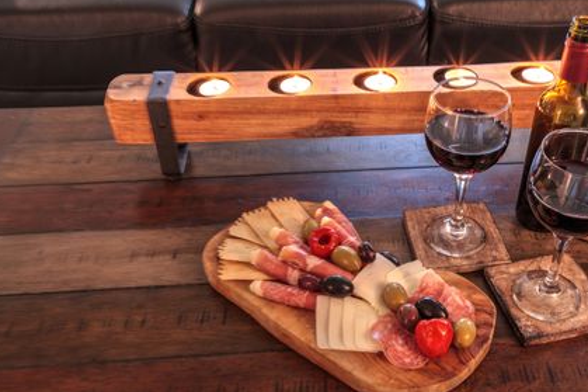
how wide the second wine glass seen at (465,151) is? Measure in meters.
approximately 0.077 m

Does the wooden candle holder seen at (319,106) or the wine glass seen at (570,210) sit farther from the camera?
the wooden candle holder

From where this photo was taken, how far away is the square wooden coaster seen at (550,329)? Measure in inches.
approximately 38.3 in

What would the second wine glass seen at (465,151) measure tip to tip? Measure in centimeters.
approximately 18.6 cm

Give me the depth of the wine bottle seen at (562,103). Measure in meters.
approximately 1.036 m

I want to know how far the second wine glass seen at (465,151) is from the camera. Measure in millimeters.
approximately 1010 mm

